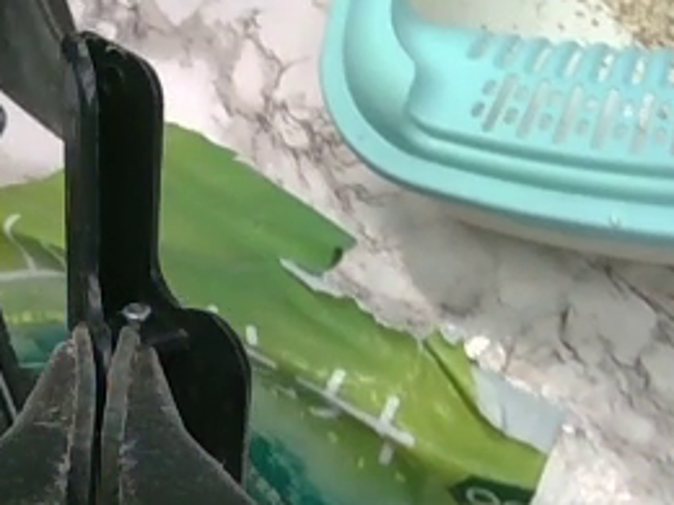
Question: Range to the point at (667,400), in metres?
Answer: 0.480 m.

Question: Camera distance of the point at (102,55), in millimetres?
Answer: 143 mm.

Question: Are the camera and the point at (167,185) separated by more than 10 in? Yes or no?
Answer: Yes.

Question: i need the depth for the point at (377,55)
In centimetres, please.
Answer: 46.0 cm.

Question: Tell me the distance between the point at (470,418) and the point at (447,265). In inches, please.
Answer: 8.9 in.

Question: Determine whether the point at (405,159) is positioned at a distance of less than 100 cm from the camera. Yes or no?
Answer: Yes.

